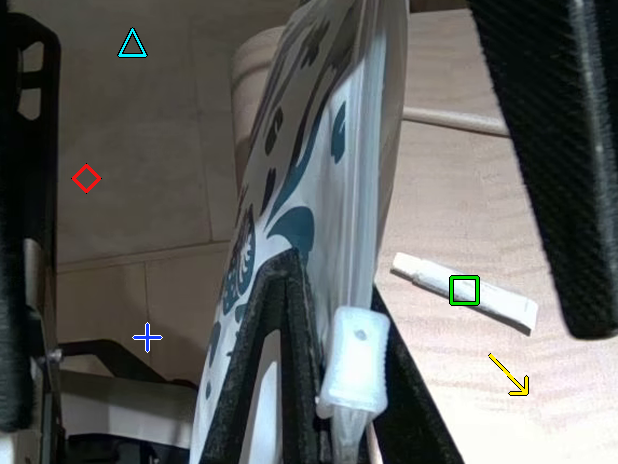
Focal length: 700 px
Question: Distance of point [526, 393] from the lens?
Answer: 0.34 m

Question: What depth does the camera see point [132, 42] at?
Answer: 1.51 m

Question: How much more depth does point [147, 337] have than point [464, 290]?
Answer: 0.78 m

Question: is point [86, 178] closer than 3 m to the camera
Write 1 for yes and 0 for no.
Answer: 1

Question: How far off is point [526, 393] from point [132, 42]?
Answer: 1.36 m

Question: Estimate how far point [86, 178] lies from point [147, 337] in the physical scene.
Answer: 0.37 m

